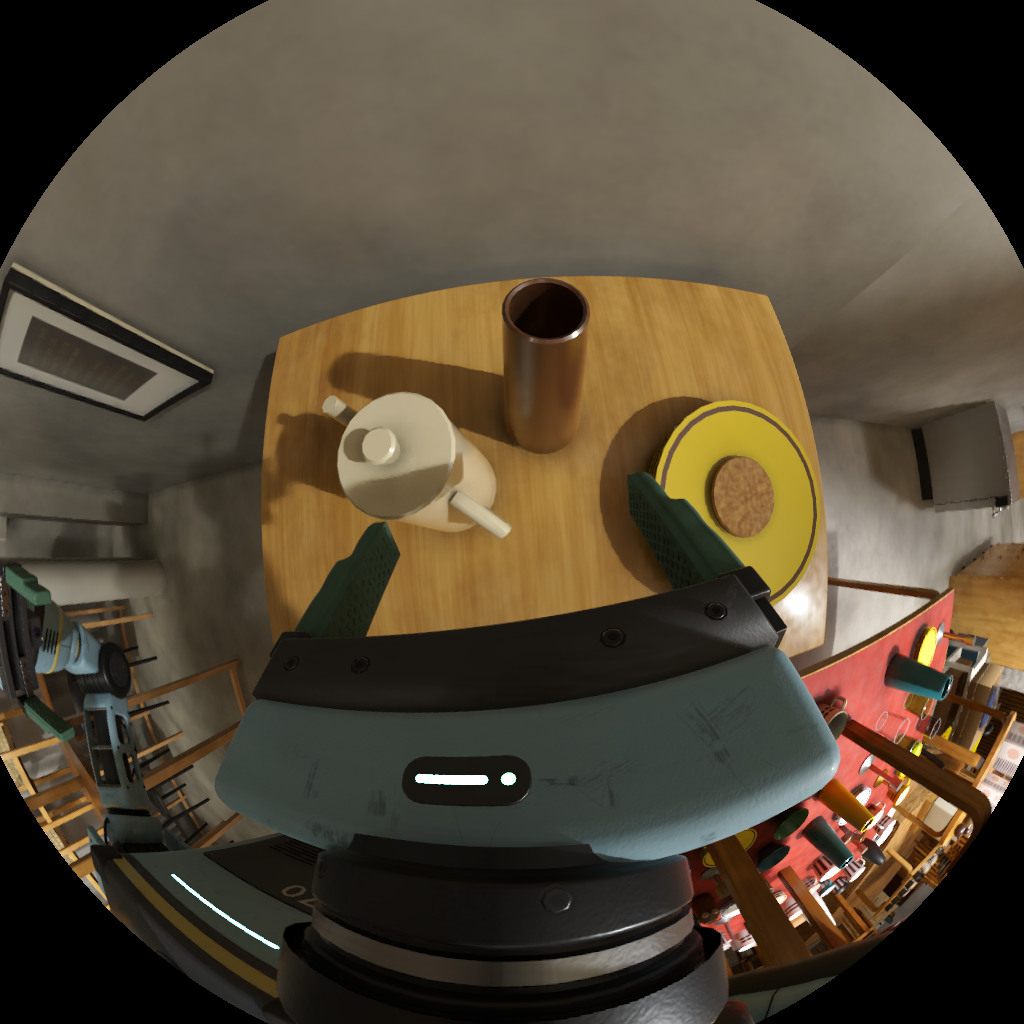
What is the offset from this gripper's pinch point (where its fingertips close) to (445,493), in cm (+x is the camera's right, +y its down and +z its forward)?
(-4.1, -1.4, 6.8)

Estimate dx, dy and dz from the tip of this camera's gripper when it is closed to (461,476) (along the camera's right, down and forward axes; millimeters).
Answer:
(-33, -27, 82)

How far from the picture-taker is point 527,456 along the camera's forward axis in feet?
1.220

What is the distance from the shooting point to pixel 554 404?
0.251 m

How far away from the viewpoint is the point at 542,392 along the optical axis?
0.231m

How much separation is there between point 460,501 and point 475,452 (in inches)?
2.74

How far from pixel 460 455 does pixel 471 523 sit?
5.31 inches

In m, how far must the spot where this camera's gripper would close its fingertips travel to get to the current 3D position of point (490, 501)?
0.203

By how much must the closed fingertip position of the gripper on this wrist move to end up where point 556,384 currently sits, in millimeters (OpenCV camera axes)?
(33, -89, 67)

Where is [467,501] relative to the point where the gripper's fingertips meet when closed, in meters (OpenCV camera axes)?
(-0.028, -0.009, 0.080)

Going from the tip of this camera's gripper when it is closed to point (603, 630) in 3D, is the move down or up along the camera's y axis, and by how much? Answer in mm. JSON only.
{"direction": "down", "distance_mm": 19}

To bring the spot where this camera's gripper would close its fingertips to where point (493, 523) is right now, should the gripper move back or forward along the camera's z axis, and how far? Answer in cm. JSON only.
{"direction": "forward", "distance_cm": 8.2}

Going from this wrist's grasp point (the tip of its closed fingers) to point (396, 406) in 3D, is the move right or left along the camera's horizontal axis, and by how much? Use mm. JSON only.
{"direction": "left", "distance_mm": 74}

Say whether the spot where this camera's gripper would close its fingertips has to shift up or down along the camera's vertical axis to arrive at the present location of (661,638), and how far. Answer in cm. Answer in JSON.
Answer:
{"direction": "down", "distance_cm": 2.0}

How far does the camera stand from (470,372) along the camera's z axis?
0.384m

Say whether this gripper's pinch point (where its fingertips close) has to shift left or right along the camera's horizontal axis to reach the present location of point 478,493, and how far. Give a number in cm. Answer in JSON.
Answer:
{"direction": "left", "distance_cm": 2.7}

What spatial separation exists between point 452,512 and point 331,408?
130 millimetres

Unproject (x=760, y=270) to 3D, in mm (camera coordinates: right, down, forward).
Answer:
(430, -418, 373)

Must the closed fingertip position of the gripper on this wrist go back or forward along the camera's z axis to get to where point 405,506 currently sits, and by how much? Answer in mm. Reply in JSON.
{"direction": "forward", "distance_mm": 53}

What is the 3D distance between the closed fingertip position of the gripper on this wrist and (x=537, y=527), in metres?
0.216
